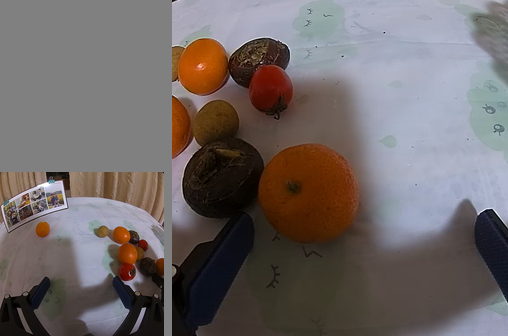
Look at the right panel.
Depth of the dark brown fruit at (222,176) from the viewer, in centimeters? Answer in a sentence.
The dark brown fruit at (222,176) appears at a camera distance of 10.5cm.
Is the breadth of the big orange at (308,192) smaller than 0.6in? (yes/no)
no
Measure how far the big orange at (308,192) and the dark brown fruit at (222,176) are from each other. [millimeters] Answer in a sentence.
The big orange at (308,192) and the dark brown fruit at (222,176) sit about 44mm from each other.
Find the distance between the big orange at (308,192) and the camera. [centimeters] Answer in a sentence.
Along the camera's viewing axis, the big orange at (308,192) is 9.1cm out.
